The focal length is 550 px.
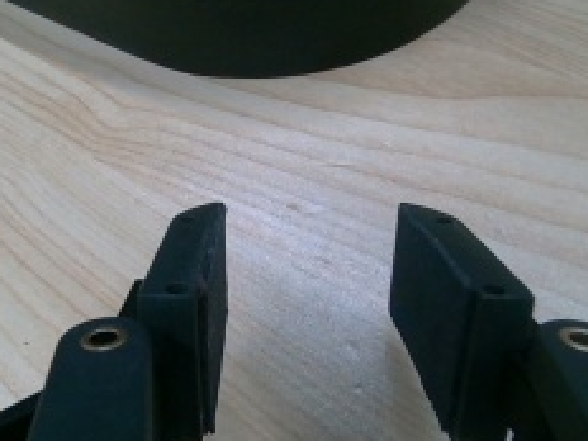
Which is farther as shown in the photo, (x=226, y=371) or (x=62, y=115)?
(x=62, y=115)

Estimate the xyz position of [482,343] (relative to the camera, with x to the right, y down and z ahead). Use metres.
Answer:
(0.025, 0.016, 0.073)

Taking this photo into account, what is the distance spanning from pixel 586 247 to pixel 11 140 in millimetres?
153

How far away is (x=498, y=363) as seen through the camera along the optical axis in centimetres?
7.4

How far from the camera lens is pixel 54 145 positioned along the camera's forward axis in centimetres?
15.4

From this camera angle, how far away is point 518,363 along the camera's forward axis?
0.235 feet

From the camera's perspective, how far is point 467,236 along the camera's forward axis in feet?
0.285

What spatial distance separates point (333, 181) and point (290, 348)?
4.5cm

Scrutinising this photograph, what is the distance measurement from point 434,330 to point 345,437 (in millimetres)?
36

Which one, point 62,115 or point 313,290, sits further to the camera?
point 62,115

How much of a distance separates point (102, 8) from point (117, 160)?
48 mm

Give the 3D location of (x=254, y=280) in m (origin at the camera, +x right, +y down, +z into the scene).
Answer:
(-0.009, 0.014, 0.126)

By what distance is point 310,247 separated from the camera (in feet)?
0.425

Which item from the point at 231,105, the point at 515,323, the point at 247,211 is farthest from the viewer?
the point at 231,105

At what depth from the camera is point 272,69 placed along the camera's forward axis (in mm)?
158

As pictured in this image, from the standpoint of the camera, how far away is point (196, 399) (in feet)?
0.240

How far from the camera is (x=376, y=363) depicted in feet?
0.372

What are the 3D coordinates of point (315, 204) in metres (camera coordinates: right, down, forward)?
(0.005, -0.004, 0.136)

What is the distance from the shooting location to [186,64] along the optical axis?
0.162 meters

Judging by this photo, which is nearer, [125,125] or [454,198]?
[454,198]

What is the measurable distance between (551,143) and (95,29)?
0.450 feet

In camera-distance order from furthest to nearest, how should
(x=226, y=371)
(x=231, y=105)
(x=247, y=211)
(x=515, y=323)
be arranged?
(x=231, y=105) → (x=247, y=211) → (x=226, y=371) → (x=515, y=323)
